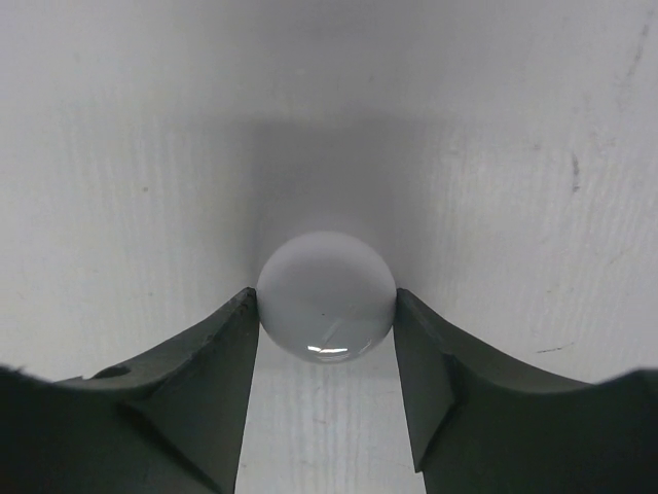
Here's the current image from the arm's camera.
**Is point (323,305) less than 30 cm from the camera? True or false?**
true

**how far point (275,244) from point (165,15)
Measure in centimetres. Number only.**
8.2

**What's the depth of point (275,244) in this frame, in centimetres? Number only.**
14.9

